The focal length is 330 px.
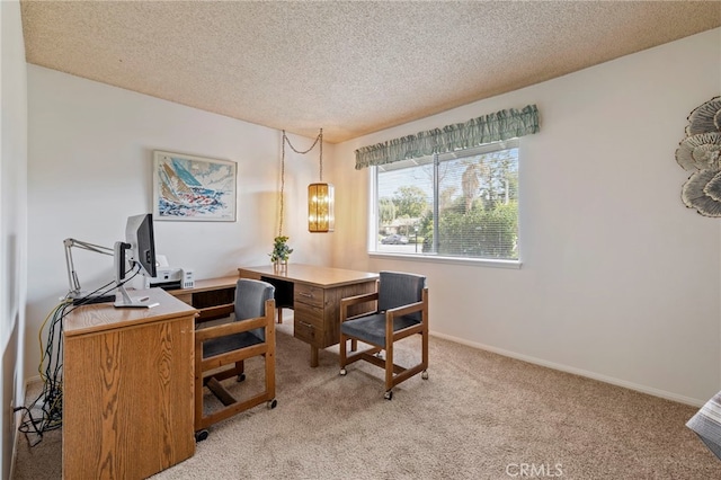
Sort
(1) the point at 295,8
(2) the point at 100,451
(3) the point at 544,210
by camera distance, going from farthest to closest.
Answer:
(3) the point at 544,210 > (1) the point at 295,8 > (2) the point at 100,451

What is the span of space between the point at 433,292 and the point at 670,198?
208 centimetres

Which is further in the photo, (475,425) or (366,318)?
(366,318)

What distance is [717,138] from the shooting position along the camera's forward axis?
2.06m

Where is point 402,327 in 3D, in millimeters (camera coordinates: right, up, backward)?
(318, -658, -2465)

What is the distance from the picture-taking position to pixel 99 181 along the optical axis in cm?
281

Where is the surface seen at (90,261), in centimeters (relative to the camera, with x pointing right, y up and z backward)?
(-230, -19, -279)

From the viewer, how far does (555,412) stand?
2066 mm

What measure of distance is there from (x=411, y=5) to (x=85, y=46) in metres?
2.25

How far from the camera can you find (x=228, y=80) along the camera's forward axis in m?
2.77

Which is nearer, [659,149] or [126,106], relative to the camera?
[659,149]

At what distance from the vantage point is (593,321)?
8.45ft

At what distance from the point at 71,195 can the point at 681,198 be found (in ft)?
14.9

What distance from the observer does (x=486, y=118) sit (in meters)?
3.08

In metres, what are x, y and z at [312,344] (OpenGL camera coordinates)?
(-0.40, -0.86, -2.70)

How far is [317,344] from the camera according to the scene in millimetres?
2664

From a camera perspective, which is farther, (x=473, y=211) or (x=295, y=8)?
(x=473, y=211)

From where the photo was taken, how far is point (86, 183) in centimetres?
274

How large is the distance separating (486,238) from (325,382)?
2.01 metres

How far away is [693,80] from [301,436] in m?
3.33

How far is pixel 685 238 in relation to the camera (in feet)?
7.16

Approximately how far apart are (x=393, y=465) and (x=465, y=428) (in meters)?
0.54

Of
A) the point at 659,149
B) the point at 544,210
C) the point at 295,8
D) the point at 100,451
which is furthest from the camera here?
the point at 544,210
